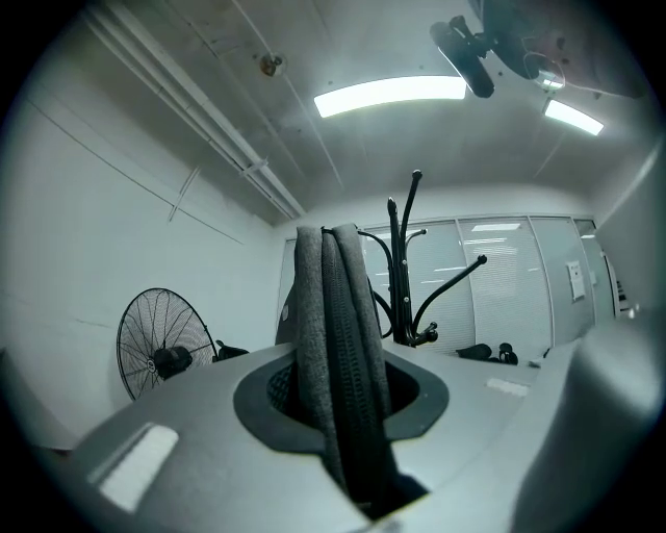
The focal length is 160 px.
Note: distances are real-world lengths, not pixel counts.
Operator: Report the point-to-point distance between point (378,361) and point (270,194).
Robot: approx. 1.98 m
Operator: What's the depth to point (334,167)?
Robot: approx. 1.63 m
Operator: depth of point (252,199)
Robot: approx. 1.86 m
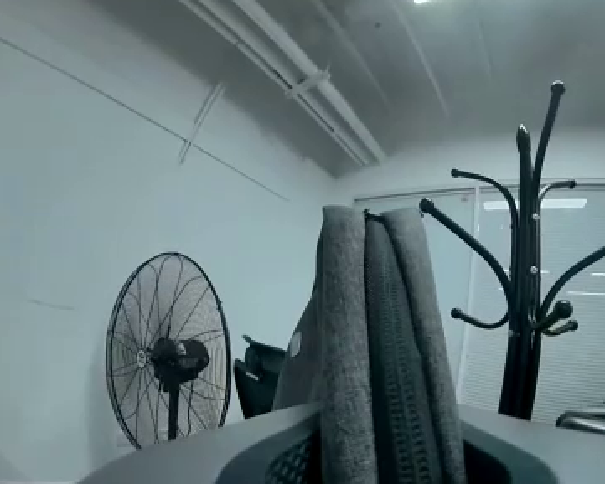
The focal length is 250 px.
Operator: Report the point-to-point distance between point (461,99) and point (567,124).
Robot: approx. 0.90 m
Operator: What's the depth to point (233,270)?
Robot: approx. 1.68 m
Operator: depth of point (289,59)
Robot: approx. 1.43 m
